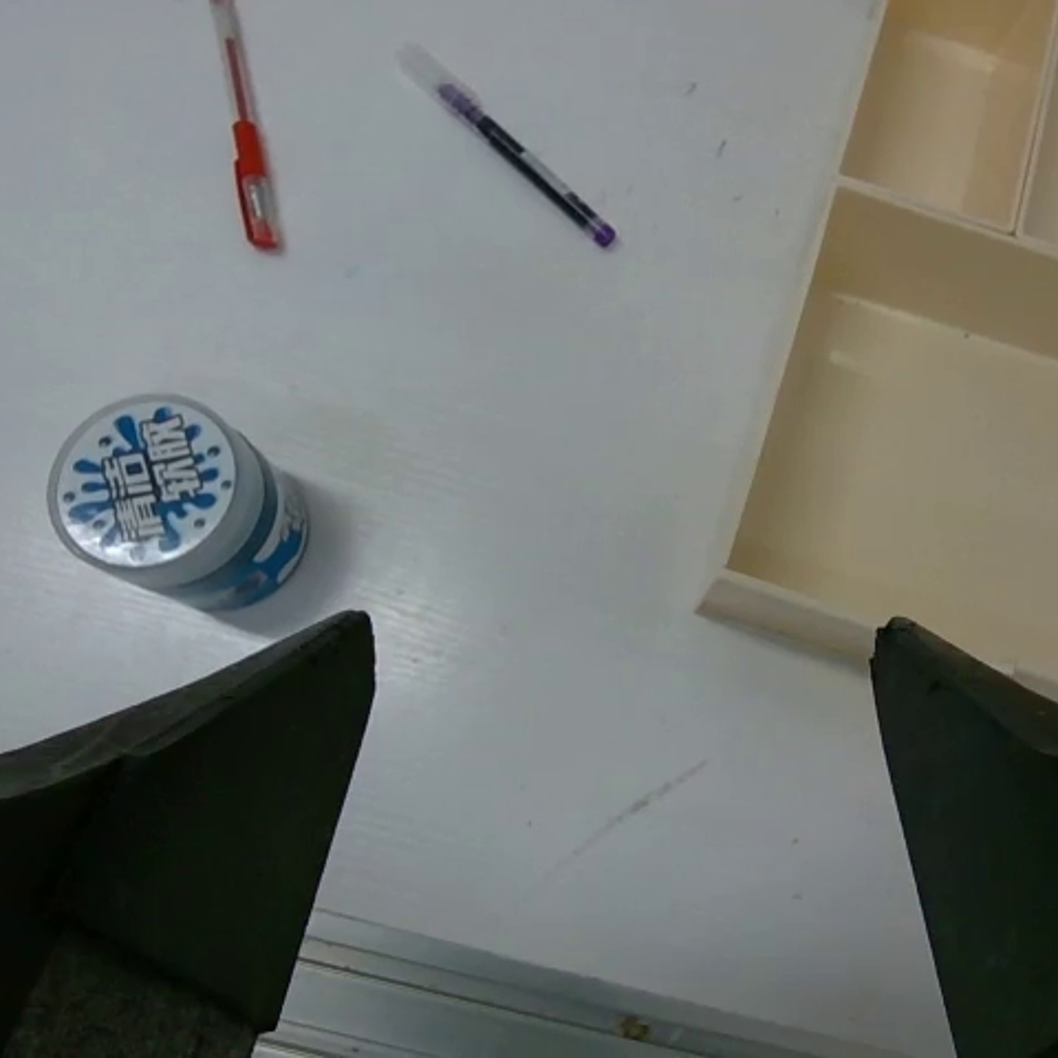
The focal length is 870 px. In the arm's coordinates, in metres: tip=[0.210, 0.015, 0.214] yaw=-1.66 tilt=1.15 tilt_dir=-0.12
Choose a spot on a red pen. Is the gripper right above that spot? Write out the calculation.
Red pen: at (250, 166)
Spot straight below the gripper: (610, 710)
Gap right in the image: about -0.168 m
Gap up in the image: about 0.240 m
Image right, in the arm's axes = (cos(yaw), sin(yaw)) = (cos(-1.66), sin(-1.66)) = (-0.089, -0.996)
Image up, in the arm's axes = (-sin(yaw), cos(yaw)) = (0.996, -0.089)
Move = gap right * image right + gap up * image up = -0.168 * (-0.089, -0.996) + 0.240 * (0.996, -0.089) = (0.254, 0.146) m
New position = tip + move = (0.210, 0.015) + (0.254, 0.146) = (0.464, 0.161) m
Length of the move = sqrt(0.254^2 + 0.146^2) = 0.293 m
Lined up (within 0.02 m)? 0.293 >= 0.02, so no
